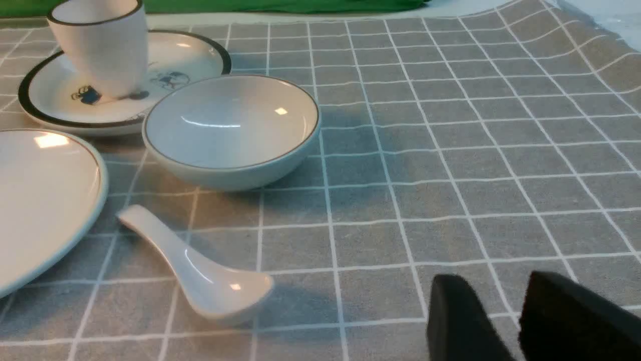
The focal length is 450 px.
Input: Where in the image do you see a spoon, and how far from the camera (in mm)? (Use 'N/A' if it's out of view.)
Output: (x=201, y=271), 271mm
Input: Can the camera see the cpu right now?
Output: no
